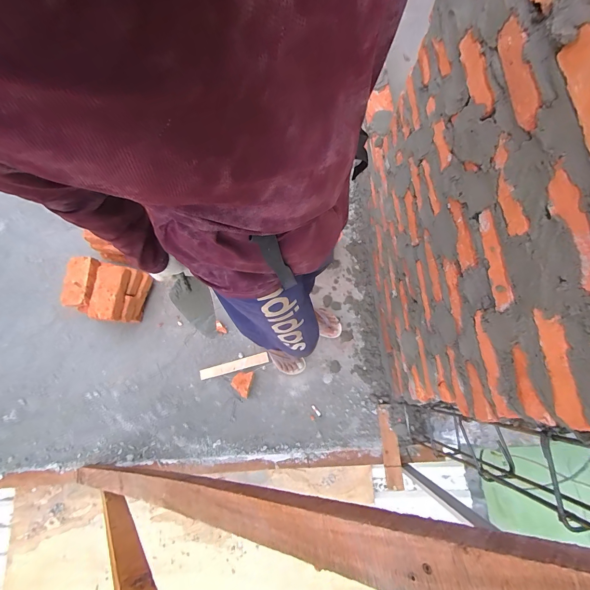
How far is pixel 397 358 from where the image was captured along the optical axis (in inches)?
41.61

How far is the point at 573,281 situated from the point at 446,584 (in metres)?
0.354

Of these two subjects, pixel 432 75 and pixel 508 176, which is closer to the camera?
pixel 508 176

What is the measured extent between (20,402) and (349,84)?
1600 mm

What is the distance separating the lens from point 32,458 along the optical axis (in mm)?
1149

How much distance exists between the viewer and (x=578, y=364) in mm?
373

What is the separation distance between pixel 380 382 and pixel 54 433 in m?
1.271

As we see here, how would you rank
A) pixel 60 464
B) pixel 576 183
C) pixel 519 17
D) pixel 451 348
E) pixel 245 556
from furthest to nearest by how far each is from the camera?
pixel 245 556
pixel 60 464
pixel 451 348
pixel 519 17
pixel 576 183

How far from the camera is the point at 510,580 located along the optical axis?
21.7 centimetres

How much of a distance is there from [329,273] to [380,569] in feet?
3.672

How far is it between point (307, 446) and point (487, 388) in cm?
76.7

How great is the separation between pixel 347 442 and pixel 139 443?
79.7cm

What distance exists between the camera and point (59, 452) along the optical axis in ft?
3.820

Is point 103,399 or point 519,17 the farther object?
point 103,399

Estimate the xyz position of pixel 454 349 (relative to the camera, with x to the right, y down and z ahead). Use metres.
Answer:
(0.348, 0.119, 0.663)

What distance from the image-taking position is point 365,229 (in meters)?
1.358

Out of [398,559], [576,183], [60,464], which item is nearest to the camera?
[398,559]

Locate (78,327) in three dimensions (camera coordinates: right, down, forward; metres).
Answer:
(-0.960, 0.144, 1.348)

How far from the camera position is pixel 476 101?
1.725 ft

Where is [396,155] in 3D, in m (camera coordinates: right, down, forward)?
(0.312, -0.427, 0.934)

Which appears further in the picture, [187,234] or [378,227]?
[378,227]

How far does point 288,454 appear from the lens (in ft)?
3.758

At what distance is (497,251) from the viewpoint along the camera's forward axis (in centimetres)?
50.5
